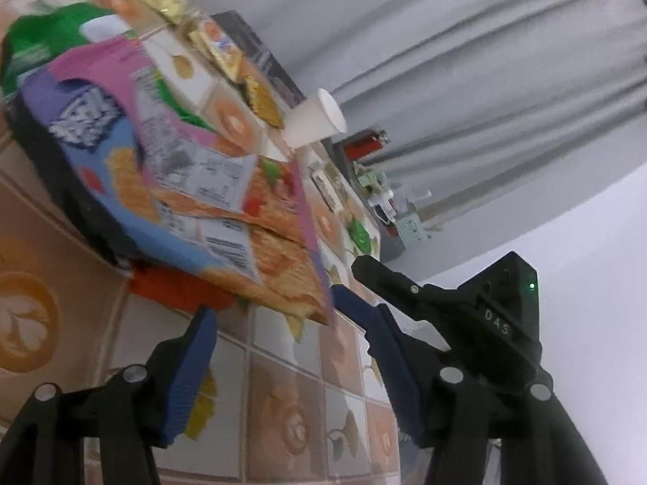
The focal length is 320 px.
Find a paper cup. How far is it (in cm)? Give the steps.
Position in the image: (314, 120)
Opposite edges: (304, 100), (318, 140)
Apparent span = √((318 − 304)² + (140 − 100)²) = 42 px
Physical span ≈ 6.1 cm
Depth = focal length × physical span ÷ apparent span = 320 × 6.1 ÷ 42 = 46.5 cm
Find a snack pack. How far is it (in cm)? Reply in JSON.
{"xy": [105, 153], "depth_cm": 11.8}
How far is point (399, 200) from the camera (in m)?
1.46
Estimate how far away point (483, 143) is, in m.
1.30
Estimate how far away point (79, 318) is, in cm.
12.1
